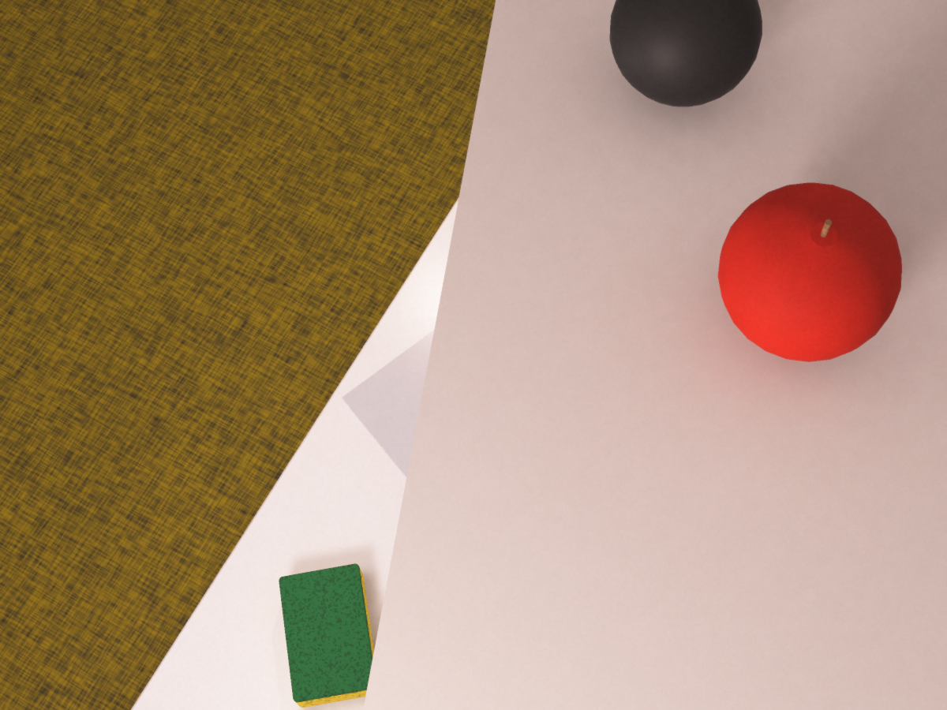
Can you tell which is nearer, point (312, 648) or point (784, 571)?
point (784, 571)

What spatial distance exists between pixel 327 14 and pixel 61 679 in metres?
1.07

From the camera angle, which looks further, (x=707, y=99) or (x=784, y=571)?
(x=707, y=99)

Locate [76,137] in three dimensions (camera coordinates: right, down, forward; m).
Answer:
(-0.603, -0.331, 2.214)

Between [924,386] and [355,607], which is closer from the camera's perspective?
[924,386]

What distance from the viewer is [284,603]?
4.126 feet

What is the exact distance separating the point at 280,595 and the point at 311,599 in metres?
0.03

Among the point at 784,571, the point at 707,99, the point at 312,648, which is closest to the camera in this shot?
the point at 784,571

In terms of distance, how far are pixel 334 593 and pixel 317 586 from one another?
16 millimetres

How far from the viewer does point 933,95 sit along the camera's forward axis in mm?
663

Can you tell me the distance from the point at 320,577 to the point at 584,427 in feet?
2.29

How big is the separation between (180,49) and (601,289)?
177.0cm

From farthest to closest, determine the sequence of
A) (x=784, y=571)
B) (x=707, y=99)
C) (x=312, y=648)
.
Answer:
(x=312, y=648), (x=707, y=99), (x=784, y=571)

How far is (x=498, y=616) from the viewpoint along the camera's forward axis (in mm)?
580

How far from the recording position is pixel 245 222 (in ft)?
7.04

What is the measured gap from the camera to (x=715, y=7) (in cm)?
61.0

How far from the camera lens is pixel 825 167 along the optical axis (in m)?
0.65

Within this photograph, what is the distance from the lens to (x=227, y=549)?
1.96 meters

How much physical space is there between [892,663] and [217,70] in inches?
73.21

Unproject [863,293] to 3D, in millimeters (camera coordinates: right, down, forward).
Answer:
(151, -24, 563)

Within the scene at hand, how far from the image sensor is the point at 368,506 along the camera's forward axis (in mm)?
1324

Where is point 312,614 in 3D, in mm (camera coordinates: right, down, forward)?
(-138, 223, 1253)

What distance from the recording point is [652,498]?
0.60m
